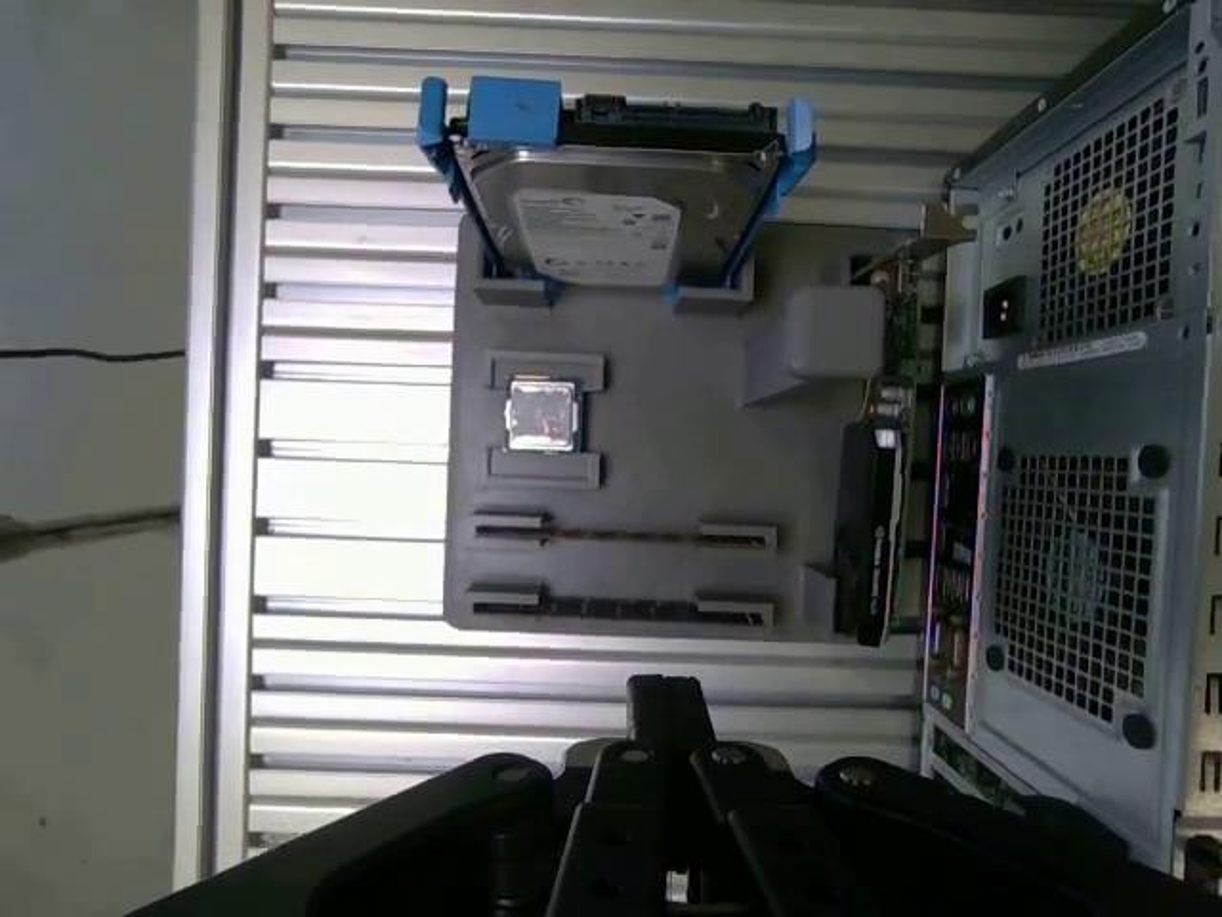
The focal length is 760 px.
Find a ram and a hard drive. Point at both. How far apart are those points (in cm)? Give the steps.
Ram: pixel (621, 608), depth ≈ 36.9 cm
Hard drive: pixel (608, 213), depth ≈ 26.6 cm
Offset across the image ≈ 15.9 cm
Depth offset = 36.9 - 26.6 = 10.3 cm
Total distance = √(offset across the image² + depth offset²) = √(15.9² + 10.3²) = 18.9 cm
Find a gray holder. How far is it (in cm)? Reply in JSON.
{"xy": [650, 480], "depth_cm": 36.9}
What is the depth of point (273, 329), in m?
0.38
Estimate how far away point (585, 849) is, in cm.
8.3
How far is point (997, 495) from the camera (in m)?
0.31
